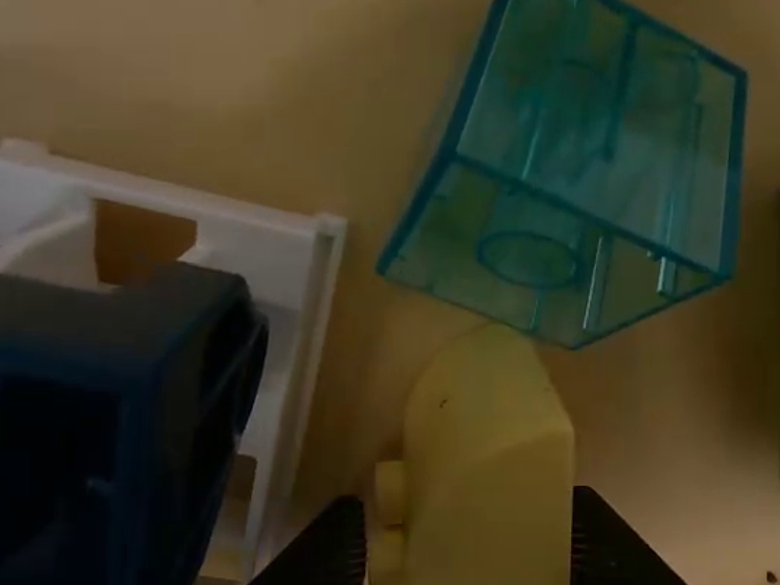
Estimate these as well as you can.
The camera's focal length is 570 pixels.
Moving the dark blue block at pixel [70, 442] over to the curved yellow block at pixel [488, 485] requires a horizontal shift in the frame to the right.
the dark blue block at pixel [70, 442] is the destination; in depth from the camera, the curved yellow block at pixel [488, 485] goes closer
